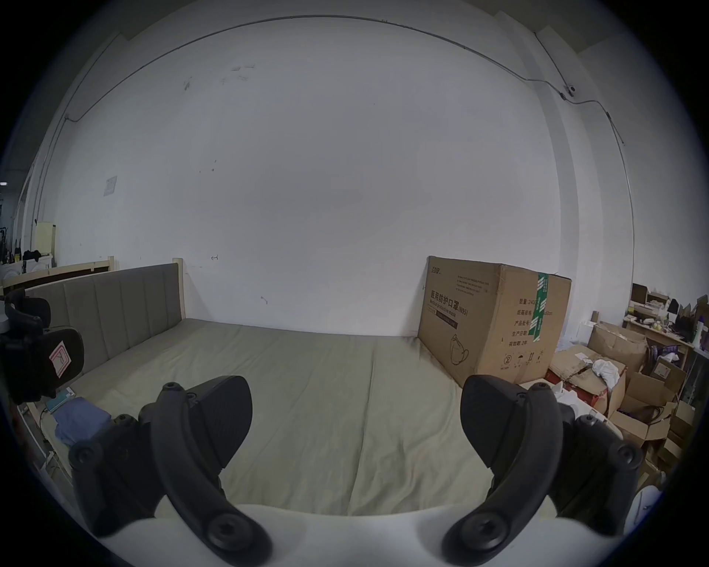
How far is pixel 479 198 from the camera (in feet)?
3.700

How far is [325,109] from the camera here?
3.205 feet

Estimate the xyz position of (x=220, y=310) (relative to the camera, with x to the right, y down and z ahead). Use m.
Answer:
(-0.813, 0.160, 1.101)

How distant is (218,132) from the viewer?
925mm

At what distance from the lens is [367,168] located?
106.3 cm

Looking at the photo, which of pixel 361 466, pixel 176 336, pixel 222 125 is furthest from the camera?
pixel 222 125

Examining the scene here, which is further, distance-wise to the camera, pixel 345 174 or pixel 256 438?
pixel 345 174

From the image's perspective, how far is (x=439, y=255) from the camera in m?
1.176

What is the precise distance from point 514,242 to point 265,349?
1.692m

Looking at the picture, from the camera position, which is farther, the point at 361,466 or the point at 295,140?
the point at 295,140

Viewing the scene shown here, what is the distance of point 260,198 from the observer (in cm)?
103.8

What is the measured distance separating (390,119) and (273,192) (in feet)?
2.716

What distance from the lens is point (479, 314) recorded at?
2.227ft

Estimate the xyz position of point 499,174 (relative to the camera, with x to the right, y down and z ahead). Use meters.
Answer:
(1.012, -0.762, 1.101)

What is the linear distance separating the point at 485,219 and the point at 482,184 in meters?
0.236

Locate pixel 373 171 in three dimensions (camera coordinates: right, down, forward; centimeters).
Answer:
(10.5, -63.3, 106.7)

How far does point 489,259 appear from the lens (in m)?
1.200

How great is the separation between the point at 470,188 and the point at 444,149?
0.972 ft

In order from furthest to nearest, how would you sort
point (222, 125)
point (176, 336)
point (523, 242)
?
point (523, 242) → point (222, 125) → point (176, 336)

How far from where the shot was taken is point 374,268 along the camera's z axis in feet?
3.807

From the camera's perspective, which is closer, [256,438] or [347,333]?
[256,438]

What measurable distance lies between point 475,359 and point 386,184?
97.8cm

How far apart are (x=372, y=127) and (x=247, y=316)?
53.07 inches
